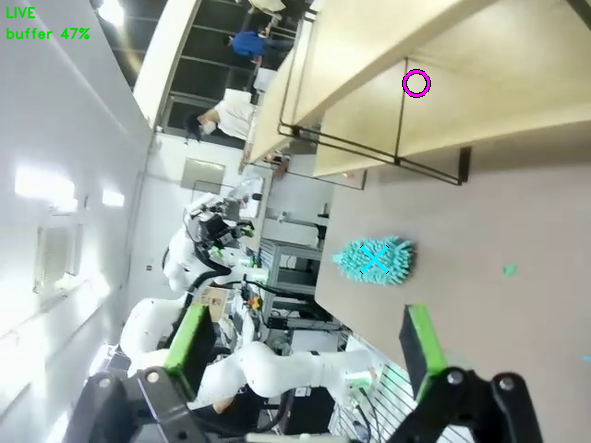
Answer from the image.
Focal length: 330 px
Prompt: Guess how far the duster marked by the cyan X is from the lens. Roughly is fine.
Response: 743 mm

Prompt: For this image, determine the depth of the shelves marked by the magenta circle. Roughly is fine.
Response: 485 mm

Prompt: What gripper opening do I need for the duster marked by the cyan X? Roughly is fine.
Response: 106 mm

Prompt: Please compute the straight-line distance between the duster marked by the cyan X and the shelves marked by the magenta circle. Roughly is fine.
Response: 402 mm

